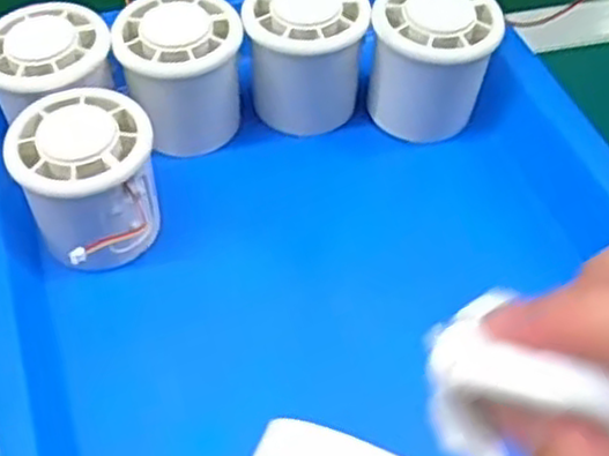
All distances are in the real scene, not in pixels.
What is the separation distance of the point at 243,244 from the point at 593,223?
149 mm

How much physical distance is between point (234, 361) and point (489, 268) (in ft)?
0.376

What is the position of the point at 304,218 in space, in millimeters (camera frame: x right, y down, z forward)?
(0, -4, 386)

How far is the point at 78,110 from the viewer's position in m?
0.333

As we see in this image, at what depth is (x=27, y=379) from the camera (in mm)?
290

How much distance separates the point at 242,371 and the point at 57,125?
124 millimetres

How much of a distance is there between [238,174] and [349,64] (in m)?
0.073

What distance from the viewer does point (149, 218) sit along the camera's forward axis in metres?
0.349

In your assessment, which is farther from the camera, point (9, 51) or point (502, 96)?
point (502, 96)

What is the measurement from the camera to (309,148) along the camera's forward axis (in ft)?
1.330

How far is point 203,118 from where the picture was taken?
37.9 centimetres

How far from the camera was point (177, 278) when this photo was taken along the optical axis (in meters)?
0.362

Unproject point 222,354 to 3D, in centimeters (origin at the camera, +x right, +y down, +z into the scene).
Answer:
(-3.4, 5.3, 34.5)

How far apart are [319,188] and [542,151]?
101 mm

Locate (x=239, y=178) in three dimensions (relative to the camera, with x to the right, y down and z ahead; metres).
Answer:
(-0.031, -0.024, 0.397)

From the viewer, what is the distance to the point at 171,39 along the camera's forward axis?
1.189ft

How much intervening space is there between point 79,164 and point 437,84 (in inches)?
6.30

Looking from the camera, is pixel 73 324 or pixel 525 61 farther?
pixel 525 61

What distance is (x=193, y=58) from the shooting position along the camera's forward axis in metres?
0.358

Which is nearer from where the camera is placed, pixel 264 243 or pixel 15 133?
pixel 15 133

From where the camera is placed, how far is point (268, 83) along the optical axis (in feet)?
1.262
